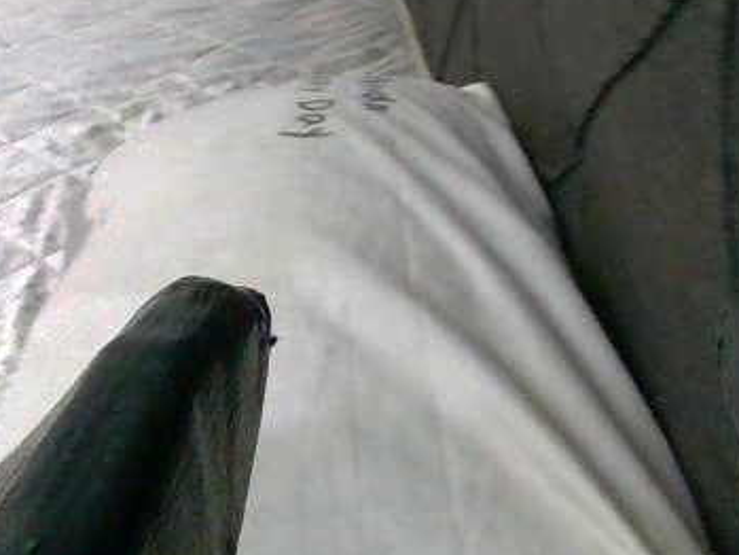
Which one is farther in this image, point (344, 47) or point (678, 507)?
point (344, 47)

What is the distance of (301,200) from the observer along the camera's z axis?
17.64 inches

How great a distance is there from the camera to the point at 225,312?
9.3 cm

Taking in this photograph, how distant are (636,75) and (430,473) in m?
0.18

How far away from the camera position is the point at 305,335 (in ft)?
1.23

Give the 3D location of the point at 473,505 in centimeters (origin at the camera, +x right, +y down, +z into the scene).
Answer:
(3.7, 8.2, 31.0)

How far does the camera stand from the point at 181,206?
0.47 metres

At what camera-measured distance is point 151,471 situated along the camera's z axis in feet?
0.22

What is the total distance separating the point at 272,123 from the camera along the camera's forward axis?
527 millimetres

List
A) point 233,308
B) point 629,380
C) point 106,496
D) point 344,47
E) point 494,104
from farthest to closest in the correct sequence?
point 344,47 → point 494,104 → point 629,380 → point 233,308 → point 106,496

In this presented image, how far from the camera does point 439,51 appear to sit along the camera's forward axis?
847 millimetres

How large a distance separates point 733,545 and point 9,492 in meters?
0.30

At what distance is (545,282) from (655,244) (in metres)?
0.07

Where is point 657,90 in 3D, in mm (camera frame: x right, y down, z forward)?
(114, -74, 332)

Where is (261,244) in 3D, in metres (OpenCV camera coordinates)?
(-0.052, -0.016, 0.424)

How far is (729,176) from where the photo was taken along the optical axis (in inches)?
11.08

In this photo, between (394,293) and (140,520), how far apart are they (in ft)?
1.05

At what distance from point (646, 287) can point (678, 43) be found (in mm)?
107

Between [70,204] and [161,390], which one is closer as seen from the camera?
[161,390]

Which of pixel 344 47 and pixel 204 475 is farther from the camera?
pixel 344 47

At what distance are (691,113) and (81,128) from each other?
0.70m

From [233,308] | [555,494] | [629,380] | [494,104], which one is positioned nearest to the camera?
[233,308]

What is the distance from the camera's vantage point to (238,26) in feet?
3.38
